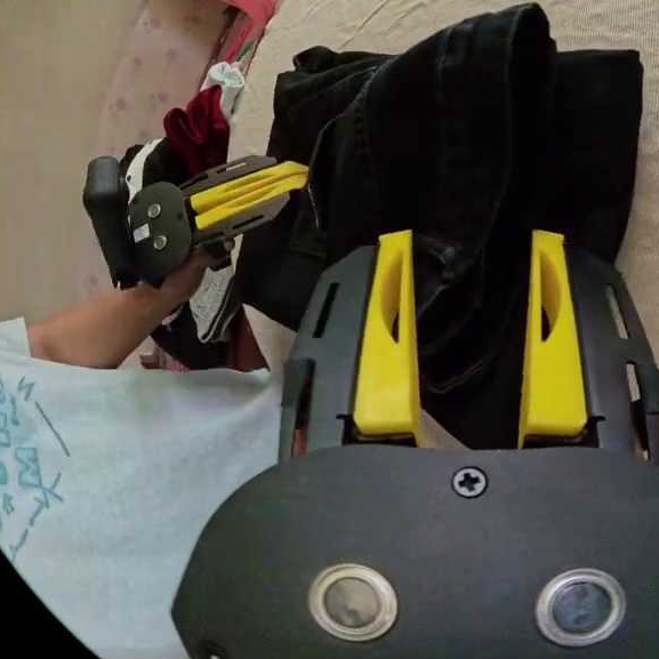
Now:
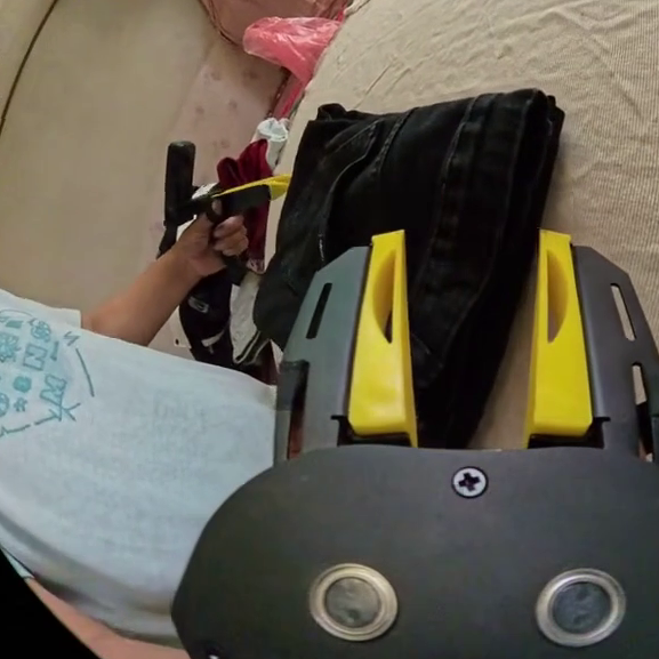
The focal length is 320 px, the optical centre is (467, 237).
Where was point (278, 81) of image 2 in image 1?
[221, 24]
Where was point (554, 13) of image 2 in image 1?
out of view
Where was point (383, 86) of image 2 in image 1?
[383, 21]
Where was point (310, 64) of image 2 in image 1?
[267, 1]
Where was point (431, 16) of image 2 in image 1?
out of view
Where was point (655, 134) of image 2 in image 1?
out of view
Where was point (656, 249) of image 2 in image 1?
out of view
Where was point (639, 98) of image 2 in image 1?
out of view
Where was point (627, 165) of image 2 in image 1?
out of view
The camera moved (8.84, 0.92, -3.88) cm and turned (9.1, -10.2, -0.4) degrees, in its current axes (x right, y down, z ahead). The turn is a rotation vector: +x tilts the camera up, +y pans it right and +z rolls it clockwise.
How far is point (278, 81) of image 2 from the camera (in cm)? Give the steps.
In image 1: (221, 24)
Lens distortion: too large to triangulate
Depth ≈ 201.3 cm
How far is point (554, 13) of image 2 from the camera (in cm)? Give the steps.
In image 1: out of view, so can't triangulate
Depth ≈ 25.1 cm
